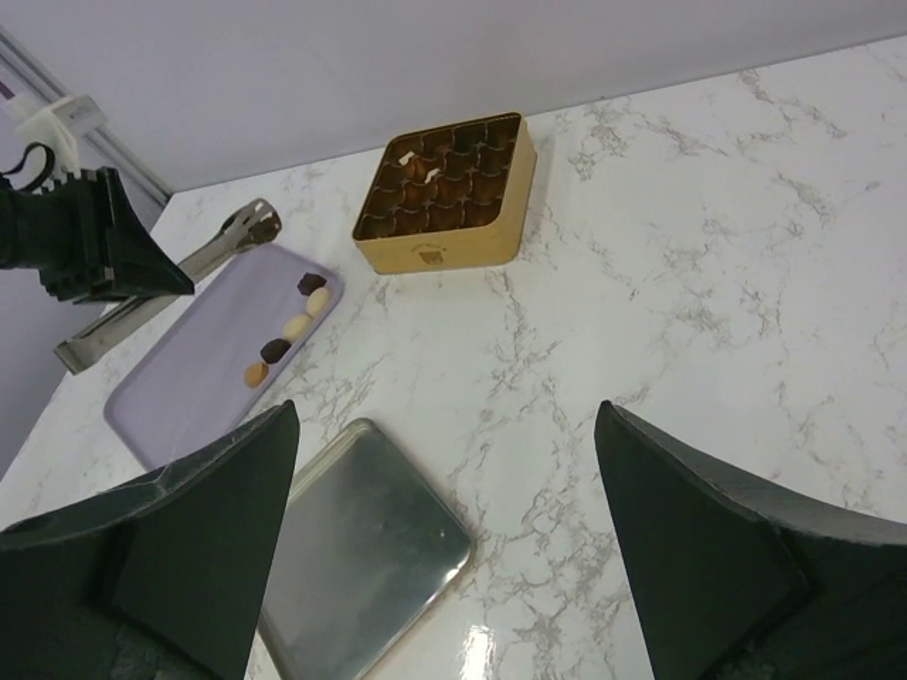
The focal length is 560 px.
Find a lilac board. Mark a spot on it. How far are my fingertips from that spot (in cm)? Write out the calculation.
Where the fingertips would meet: at (443, 418), depth ≈ 14.9 cm
Lilac board: at (184, 397), depth ≈ 66.6 cm
Forward = object depth - fingertip depth = 66.6 - 14.9 = 51.7 cm
Right of the fingertips ≈ -32.0 cm
Down from the fingertips ≈ 4.7 cm
Total distance = sqrt(forward^2 + right^2 + down^2) = sqrt(51.7^2 + (-32.0)^2 + 4.7^2) = 61.0 cm
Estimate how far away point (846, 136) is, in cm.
51.3
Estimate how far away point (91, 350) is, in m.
0.430
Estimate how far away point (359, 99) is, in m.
0.764
